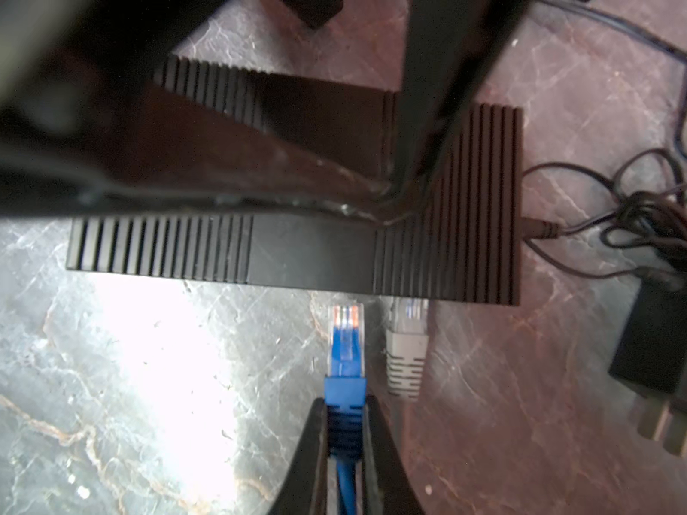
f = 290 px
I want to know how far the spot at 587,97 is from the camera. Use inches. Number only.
5.5
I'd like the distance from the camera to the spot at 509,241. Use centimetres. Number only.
10.2
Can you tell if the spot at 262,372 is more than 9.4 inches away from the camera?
No.
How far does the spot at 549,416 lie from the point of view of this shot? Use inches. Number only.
5.0
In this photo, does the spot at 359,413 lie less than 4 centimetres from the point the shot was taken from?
No.
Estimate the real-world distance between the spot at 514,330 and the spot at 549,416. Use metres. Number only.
0.037
